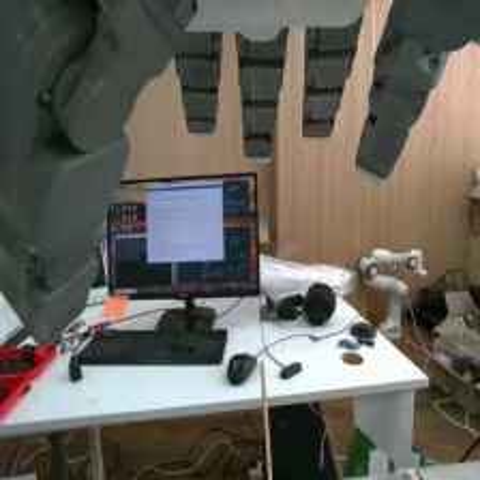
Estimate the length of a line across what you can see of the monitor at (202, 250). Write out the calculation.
Actual size: about 52.5 cm
Edges: (108, 254), (258, 249)
Size in the image = sqrt((258 - 108)^2 + (254 - 249)^2) = 150 px
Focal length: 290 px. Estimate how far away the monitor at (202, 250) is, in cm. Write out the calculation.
Distance from the camera = focal length * actual size / size in the image = 290 * 52.5 / 150 = 101.5 cm
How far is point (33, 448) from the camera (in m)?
1.61
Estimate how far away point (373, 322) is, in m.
2.69
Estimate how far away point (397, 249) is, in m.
2.69
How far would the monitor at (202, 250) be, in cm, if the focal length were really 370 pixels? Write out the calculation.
Distance from the camera = focal length * actual size / size in the image = 370 * 52.5 / 150 = 129.5 cm
